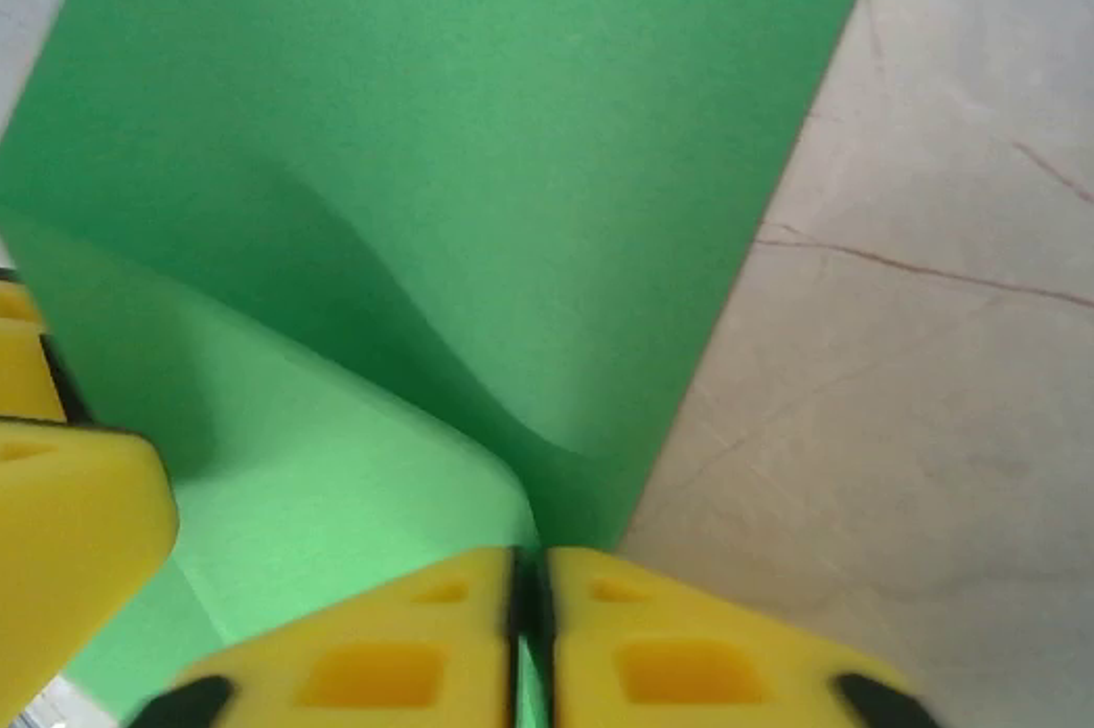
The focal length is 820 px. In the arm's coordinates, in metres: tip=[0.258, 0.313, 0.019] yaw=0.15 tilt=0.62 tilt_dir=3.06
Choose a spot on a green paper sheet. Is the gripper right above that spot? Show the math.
Green paper sheet: at (423, 86)
Spot straight below the gripper: (569, 550)
Offset right in the image ≈ -0.020 m
Offset up in the image ≈ 0.055 m
Image right, in the arm's axes = (cos(yaw), sin(yaw)) = (cos(0.15), sin(0.15)) = (0.989, 0.149)
Image up, in the arm's axes = (-sin(yaw), cos(yaw)) = (-0.149, 0.989)
Move = offset right × image right + offset up × image up = -0.020 × (0.989, 0.149) + 0.055 × (-0.149, 0.989) = (-0.028, 0.051) m
New position = tip + move = (0.258, 0.313) + (-0.028, 0.051) = (0.230, 0.364) m
Distance to move = √((-0.028)² + 0.051²) = 0.058 m
Lined up (within 0.02 m)? 0.058 ≥ 0.02, so no
